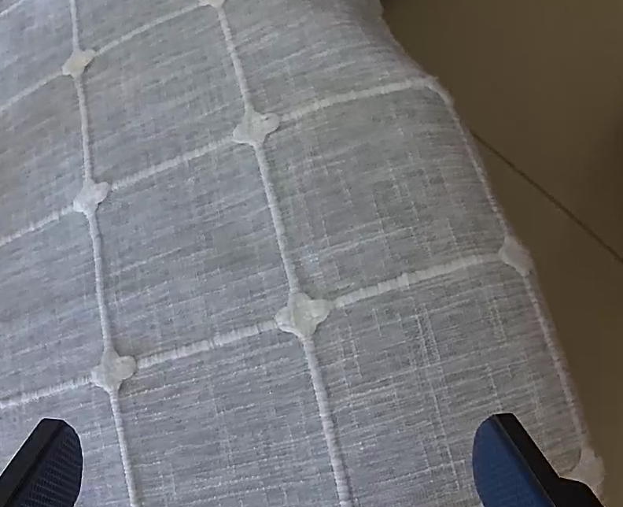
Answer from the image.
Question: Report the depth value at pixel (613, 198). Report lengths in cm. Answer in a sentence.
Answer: Its depth is about 47.1 centimeters.

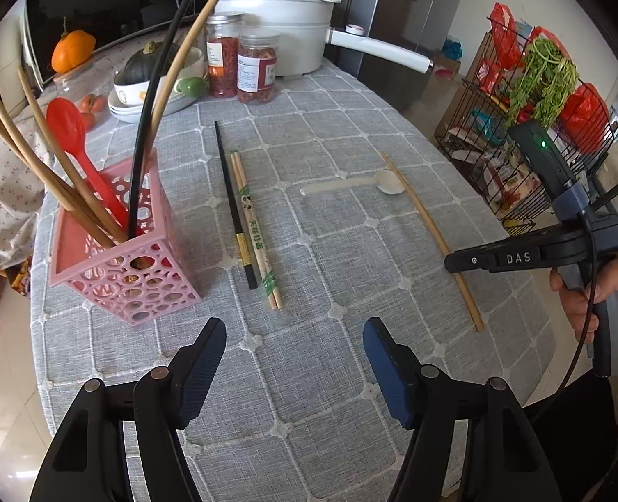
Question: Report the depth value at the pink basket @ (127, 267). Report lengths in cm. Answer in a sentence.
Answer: Its depth is about 10.8 centimeters.

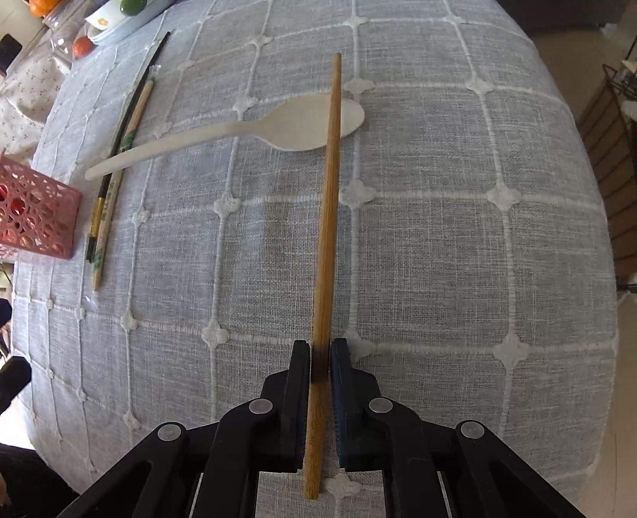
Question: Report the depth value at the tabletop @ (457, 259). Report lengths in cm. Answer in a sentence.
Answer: Its depth is about 12.0 centimeters.

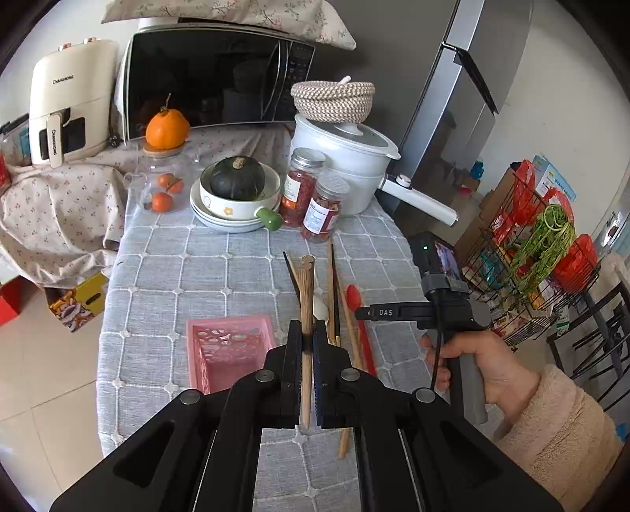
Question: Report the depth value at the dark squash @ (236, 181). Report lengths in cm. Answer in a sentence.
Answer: Its depth is about 37.1 centimeters.

